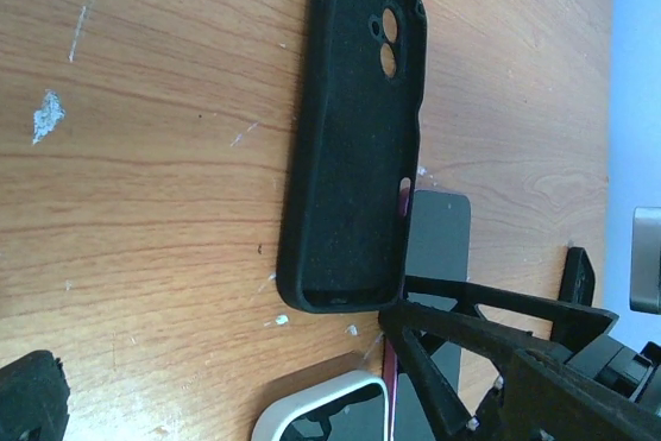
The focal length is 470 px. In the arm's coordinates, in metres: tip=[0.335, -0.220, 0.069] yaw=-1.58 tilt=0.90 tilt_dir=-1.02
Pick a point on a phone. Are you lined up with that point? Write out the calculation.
Phone: pixel (440, 228)
Spot straight below the gripper: (136, 329)
Gap right in the image: about 0.185 m
Gap up in the image: about 0.023 m
Image right, in the arm's axes = (cos(yaw), sin(yaw)) = (cos(-1.58), sin(-1.58)) = (-0.009, -1.000)
Image up, in the arm's axes = (-sin(yaw), cos(yaw)) = (1.000, -0.009)
Move = gap right * image right + gap up * image up = 0.185 * (-0.009, -1.000) + 0.023 * (1.000, -0.009) = (0.021, -0.185) m
Goal = tip + move = (0.335, -0.220) + (0.021, -0.185) = (0.356, -0.405) m
Length of the move = sqrt(0.021^2 + (-0.185)^2) = 0.186 m
Lined up (within 0.02 m)? 0.186 >= 0.02, so no
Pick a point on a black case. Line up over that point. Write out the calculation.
Black case: pixel (342, 246)
Spot straight below the gripper: (136, 329)
Gap right in the image: about 0.092 m
Gap up in the image: about 0.019 m
Image right, in the arm's axes = (cos(yaw), sin(yaw)) = (cos(-1.58), sin(-1.58)) = (-0.009, -1.000)
Image up, in the arm's axes = (-sin(yaw), cos(yaw)) = (1.000, -0.009)
Move = gap right * image right + gap up * image up = 0.092 * (-0.009, -1.000) + 0.019 * (1.000, -0.009) = (0.018, -0.092) m
Goal = tip + move = (0.335, -0.220) + (0.018, -0.092) = (0.353, -0.312) m
Length of the move = sqrt(0.018^2 + (-0.092)^2) = 0.094 m
Lined up before moving (within 0.02 m)? 0.094 >= 0.02, so no
